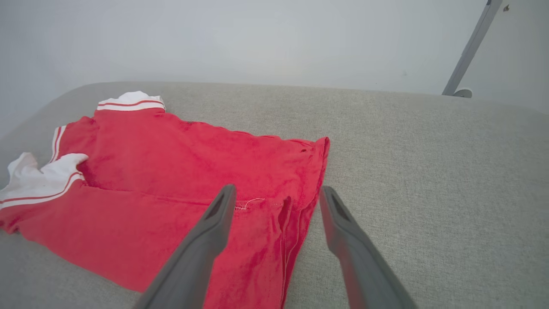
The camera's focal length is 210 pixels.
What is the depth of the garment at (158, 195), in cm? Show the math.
True size ≈ 22.4 cm
Endpoints: (136, 290), (178, 117)
Size in pixels = sqrt((178 - 136)^2 + (290 - 117)^2) = 178 px
Depth = focal length * true size / size in pixels = 210 * 22.4 / 178 = 26.4 cm
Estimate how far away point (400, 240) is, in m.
0.198
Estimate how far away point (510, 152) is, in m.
0.256
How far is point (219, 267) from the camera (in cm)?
18.9
